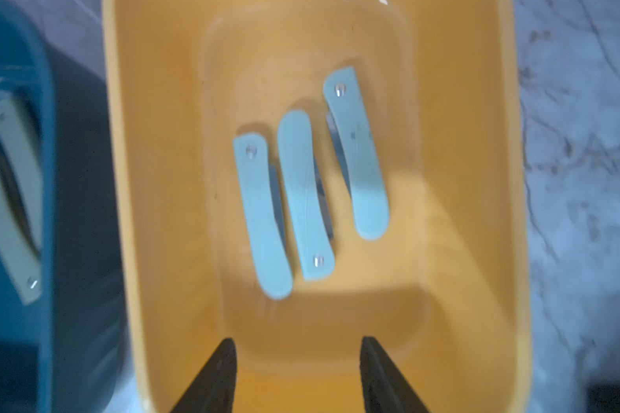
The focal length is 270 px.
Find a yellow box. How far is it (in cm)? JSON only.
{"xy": [156, 172], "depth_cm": 12.8}
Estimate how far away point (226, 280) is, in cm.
17.4
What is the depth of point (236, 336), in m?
0.173
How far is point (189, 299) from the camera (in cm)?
14.6
